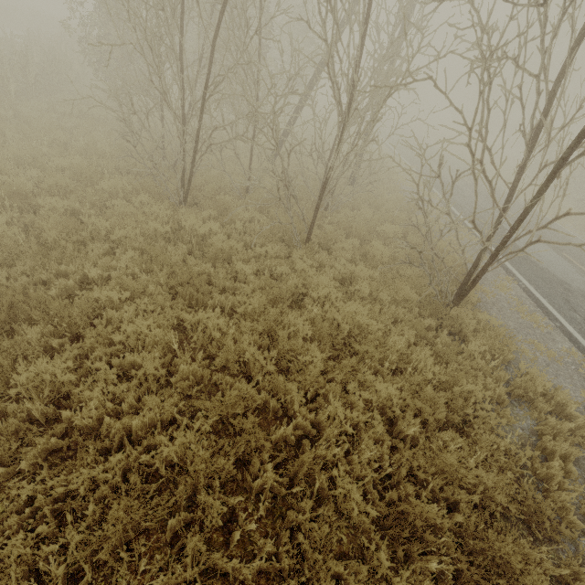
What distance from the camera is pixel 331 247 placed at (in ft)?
26.9

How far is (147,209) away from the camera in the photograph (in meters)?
6.91

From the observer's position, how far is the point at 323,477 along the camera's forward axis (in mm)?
3500

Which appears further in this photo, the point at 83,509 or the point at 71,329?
the point at 71,329

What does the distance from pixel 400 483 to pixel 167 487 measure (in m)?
2.89

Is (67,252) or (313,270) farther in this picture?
(313,270)

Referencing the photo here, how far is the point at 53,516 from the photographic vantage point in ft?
9.73

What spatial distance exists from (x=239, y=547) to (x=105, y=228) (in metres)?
6.40

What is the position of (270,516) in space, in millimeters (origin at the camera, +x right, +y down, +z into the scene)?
(-259, 2598, 3387)

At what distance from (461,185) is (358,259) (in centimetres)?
1367

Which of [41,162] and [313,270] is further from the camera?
[41,162]

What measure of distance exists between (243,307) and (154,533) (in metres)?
3.16

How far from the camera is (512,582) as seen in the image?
2977 mm

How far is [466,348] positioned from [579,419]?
194 centimetres

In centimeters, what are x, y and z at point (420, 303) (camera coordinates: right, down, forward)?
(318, 26, 729)

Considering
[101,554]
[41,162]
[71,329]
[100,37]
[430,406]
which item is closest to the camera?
[101,554]

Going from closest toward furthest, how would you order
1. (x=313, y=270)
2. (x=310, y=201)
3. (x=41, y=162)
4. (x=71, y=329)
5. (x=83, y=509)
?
(x=83, y=509)
(x=71, y=329)
(x=313, y=270)
(x=41, y=162)
(x=310, y=201)

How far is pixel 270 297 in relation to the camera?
18.9 feet

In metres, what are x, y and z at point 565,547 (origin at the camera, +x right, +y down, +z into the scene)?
(3.43, 3.21, 3.68)

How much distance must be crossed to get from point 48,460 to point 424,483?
14.5 ft

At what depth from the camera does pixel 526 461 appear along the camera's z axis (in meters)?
4.12
